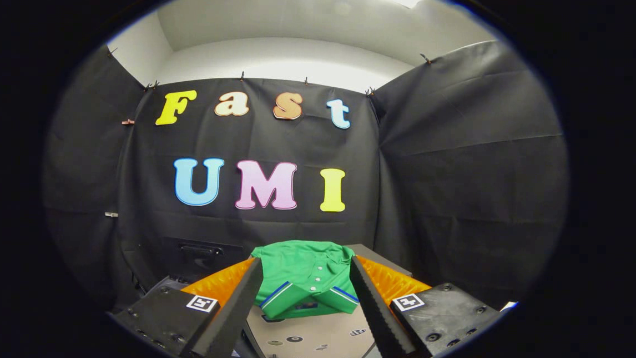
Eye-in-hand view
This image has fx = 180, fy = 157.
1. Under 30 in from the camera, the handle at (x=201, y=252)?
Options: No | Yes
Yes
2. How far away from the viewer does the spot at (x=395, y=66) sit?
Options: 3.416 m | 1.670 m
1.670 m
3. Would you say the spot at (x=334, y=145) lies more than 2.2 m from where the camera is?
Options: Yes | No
No
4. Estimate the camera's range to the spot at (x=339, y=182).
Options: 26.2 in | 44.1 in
44.1 in
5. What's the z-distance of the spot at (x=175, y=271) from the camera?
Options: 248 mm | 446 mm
446 mm
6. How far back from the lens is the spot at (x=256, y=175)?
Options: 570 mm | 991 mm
991 mm
